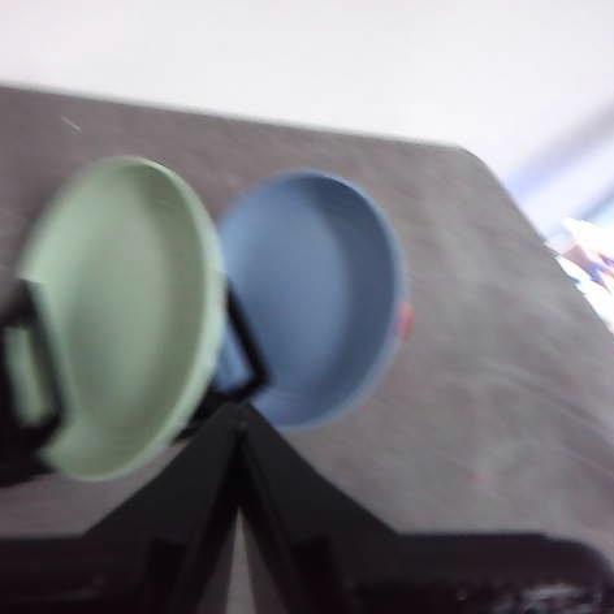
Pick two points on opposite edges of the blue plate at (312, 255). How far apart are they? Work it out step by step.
True size ≈ 18.7 cm
Opposite edges: (294, 172), (343, 411)
Size in the image = √((343 − 294)² + (411 − 172)²) = 244 px
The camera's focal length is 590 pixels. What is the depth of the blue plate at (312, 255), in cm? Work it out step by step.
Depth = focal length × true size / size in the image = 590 × 18.7 / 244 = 45.2 cm
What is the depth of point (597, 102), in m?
1.121
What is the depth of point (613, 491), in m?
0.665
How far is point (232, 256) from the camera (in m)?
0.516
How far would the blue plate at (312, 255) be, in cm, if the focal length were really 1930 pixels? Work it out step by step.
Depth = focal length × true size / size in the image = 1930 × 18.7 / 244 = 147.9 cm
